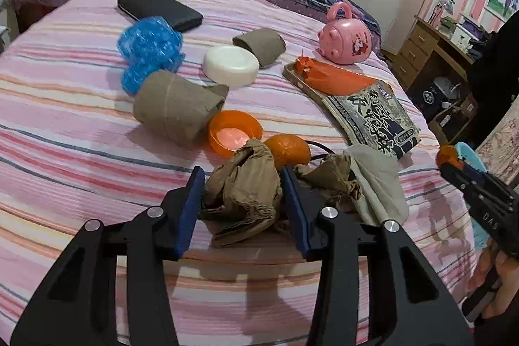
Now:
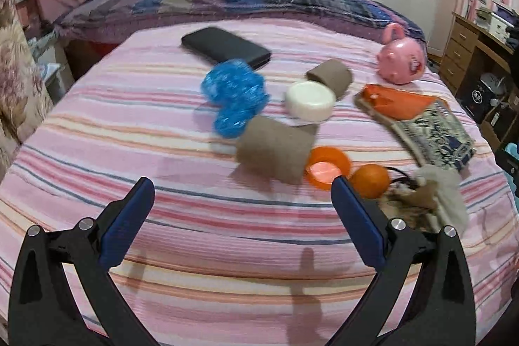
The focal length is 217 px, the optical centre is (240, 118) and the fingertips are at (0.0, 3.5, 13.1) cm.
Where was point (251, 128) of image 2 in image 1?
[149, 82]
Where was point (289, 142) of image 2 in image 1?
[187, 99]
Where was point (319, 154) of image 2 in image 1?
[227, 119]
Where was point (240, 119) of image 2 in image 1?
[145, 74]
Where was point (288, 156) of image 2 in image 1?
[183, 114]
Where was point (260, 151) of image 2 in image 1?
[154, 108]
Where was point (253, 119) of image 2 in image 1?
[154, 73]
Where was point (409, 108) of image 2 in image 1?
[345, 85]
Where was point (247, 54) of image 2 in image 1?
[178, 16]
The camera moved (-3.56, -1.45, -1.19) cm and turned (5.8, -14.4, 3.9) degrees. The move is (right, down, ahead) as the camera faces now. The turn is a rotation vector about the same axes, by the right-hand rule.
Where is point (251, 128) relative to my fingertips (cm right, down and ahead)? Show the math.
Same point in image 1: (149, 82)
Lens distortion: too large to triangulate
Estimated depth ≈ 16.6 cm
Right of the camera = (x - centre x) * depth / focal length = (251 - 240) * 16.6 / 217 = 0.8 cm
Down from the camera = (y - centre y) * depth / focal length = (128 - 118) * 16.6 / 217 = 0.8 cm
From the fingertips = (right, down, depth) - fingertips = (0.8, 0.8, 16.6) - (0.0, 3.5, 13.1) = (0.8, -2.7, 3.5) cm
Is that point where the fingertips would close? no
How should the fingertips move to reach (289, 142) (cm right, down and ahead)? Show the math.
Same point in image 1: (187, 99)
Lens distortion: small
Without the rotation = (187, 99) rotated by (-5.8, 14.4, -3.9) degrees = (242, 123)
Shift in x = 242 - 289 = -47 px
Pixels from centre = 242 - 240 = 2 px
Depth = (focal length * move right - pixels from centre * move ahead) / shift = (217 * (-3.56) - 2 * (-1.19)) / (-47) = (-772.52 - (-2.38)) / (-47) = -770.14 / (-47) = 16.4 cm
Right of the camera = (x - centre x) * depth / focal length = (289 - 240) * 16.4 / 217 = 3.7 cm
Down from the camera = (y - centre y) * depth / focal length = (142 - 118) * 16.4 / 217 = 1.8 cm
From the fingertips = (right, down, depth) - fingertips = (3.7, 1.8, 16.4) - (0.0, 3.5, 13.1) = (3.7, -1.7, 3.3) cm
Is that point where the fingertips would close? no
